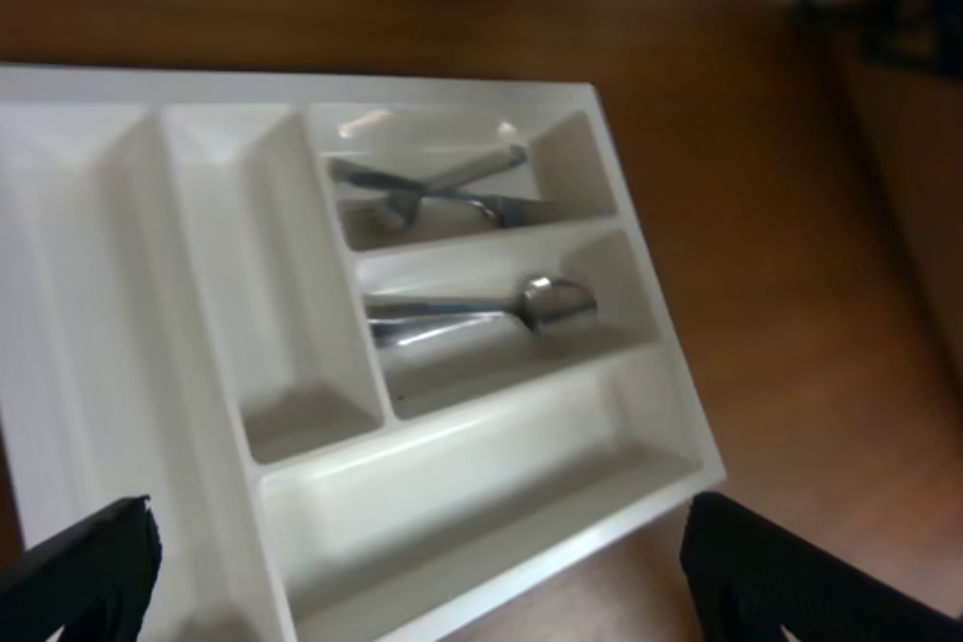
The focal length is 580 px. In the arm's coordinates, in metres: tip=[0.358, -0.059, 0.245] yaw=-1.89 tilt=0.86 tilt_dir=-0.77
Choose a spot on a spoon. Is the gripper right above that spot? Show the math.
Spoon: pixel (405, 320)
Where the gripper would land: (210, 504)
Error right in the image ≈ 0.115 m
Error up in the image ≈ 0.122 m
Image right, in the arm's axes = (cos(yaw), sin(yaw)) = (cos(-1.89), sin(-1.89)) = (-0.314, -0.949)
Image up, in the arm's axes = (-sin(yaw), cos(yaw)) = (0.949, -0.314)
Move = error right × image right + error up × image up = 0.115 × (-0.314, -0.949) + 0.122 × (0.949, -0.314) = (0.080, -0.147) m
Target = tip + move = (0.358, -0.059) + (0.080, -0.147) = (0.438, -0.206) m
Length of the move = √(0.080² + (-0.147)²) = 0.167 m
Lined up (within 0.02 m)? 0.167 ≥ 0.02, so no
